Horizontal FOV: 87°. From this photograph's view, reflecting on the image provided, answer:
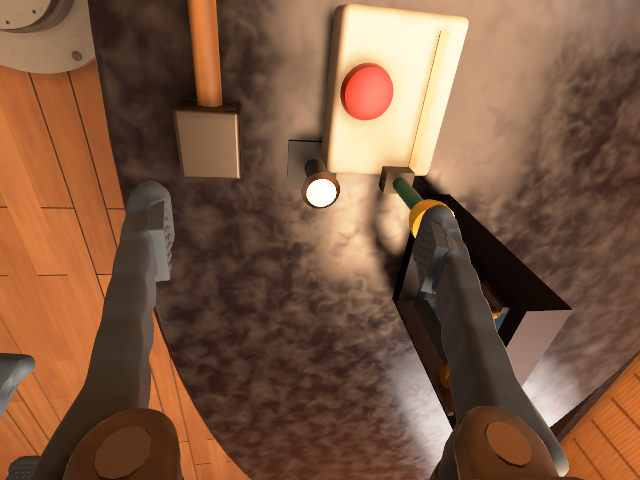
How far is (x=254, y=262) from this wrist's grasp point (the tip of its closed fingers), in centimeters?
39.9

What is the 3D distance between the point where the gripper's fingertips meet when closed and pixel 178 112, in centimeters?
26.6

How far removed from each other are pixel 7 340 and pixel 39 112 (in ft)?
3.709

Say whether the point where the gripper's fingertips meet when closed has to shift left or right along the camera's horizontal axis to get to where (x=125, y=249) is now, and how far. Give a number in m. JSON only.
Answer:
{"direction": "left", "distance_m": 0.058}

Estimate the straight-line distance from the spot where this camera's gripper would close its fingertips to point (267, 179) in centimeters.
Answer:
32.4

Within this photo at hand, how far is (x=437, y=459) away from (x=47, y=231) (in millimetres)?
1608

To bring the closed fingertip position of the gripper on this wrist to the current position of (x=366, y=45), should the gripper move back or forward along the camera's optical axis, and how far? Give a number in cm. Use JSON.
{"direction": "forward", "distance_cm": 18.0}

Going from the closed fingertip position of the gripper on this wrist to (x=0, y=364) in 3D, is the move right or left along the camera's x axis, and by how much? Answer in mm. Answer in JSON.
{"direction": "left", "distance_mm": 201}

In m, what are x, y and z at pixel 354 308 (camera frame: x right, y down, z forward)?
(0.066, 0.132, 0.649)

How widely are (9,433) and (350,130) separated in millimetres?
2648

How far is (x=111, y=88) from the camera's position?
397 mm

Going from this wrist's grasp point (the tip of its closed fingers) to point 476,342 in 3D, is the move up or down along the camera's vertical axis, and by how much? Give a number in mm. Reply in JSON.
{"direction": "down", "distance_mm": 41}

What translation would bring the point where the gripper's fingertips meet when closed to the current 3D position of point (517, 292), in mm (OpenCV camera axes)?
(208, 63, 163)

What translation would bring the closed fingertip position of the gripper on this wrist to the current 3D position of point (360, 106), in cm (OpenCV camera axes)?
(5.4, -13.5, 19.1)

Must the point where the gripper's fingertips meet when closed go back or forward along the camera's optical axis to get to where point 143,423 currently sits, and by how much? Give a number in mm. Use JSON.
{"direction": "back", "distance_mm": 111}

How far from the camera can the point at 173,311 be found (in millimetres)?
592

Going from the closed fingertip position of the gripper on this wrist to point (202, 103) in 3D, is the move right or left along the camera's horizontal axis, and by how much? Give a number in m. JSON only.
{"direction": "left", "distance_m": 0.123}

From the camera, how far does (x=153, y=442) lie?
0.063 meters

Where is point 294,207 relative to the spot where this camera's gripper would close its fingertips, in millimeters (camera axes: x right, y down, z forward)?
(-29, -39, 338)

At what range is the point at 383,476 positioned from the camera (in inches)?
42.25
